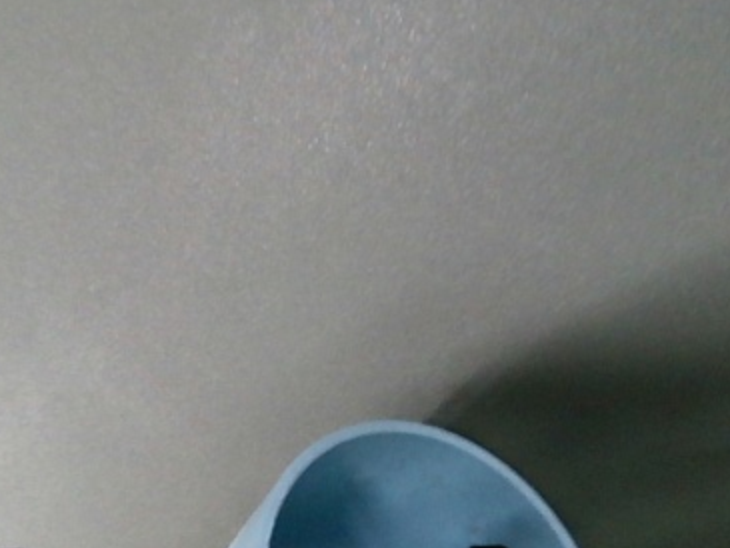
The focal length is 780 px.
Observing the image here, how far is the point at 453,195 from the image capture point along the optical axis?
162 mm

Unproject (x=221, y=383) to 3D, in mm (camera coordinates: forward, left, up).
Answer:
(218, 41, -31)

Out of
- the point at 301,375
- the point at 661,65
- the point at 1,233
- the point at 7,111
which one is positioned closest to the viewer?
the point at 661,65

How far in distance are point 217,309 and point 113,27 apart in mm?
77

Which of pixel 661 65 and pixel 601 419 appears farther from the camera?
pixel 601 419

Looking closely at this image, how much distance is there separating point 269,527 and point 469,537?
0.049m

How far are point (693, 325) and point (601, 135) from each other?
1.54 inches

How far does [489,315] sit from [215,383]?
8.9 cm

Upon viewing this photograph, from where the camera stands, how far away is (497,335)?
169 mm

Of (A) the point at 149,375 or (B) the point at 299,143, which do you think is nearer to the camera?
(B) the point at 299,143

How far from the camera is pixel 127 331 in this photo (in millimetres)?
232

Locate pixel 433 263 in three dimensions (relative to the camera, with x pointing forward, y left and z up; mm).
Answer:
(170, -14, 2)

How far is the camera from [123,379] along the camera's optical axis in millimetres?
242

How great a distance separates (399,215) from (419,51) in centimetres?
3.5

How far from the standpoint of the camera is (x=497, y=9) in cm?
14.5

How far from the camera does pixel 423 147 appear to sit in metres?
0.162

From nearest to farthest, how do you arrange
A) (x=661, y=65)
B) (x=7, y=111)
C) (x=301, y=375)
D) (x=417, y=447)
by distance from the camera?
(x=661, y=65)
(x=417, y=447)
(x=301, y=375)
(x=7, y=111)

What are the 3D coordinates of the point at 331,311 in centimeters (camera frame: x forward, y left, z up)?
(18.9, 0.9, -0.9)

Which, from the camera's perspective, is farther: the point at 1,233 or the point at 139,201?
the point at 1,233

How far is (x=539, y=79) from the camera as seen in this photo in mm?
146

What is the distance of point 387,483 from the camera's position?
16.8 centimetres

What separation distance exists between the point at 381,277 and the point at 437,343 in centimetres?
2.0

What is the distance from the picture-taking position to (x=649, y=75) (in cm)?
13.7
